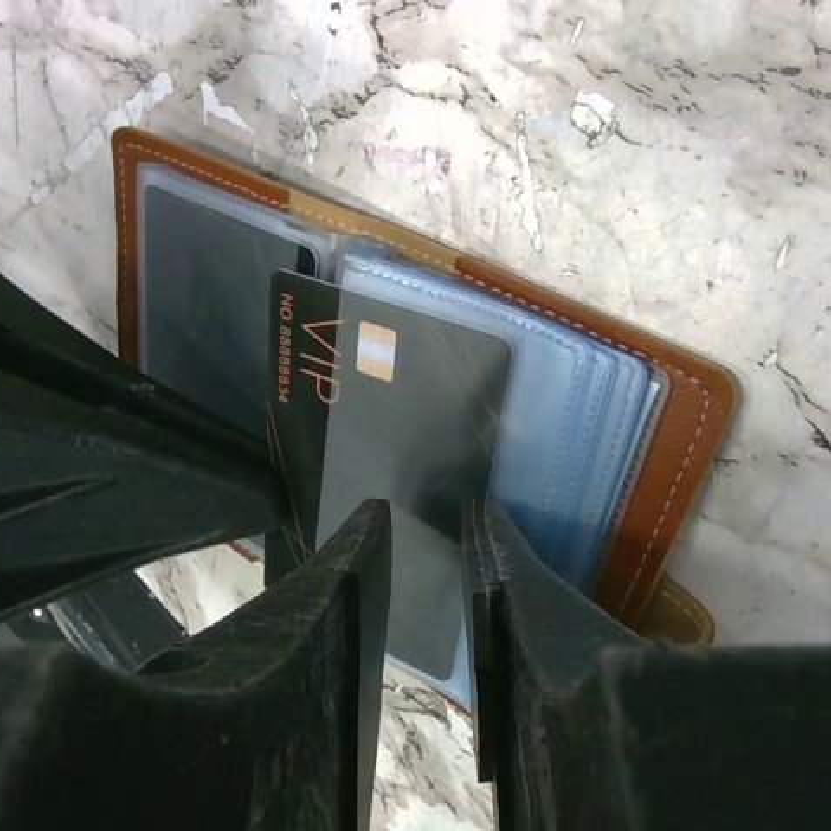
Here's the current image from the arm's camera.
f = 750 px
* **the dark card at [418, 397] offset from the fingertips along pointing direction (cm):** 1.8
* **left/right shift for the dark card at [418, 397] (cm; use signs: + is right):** -0.2
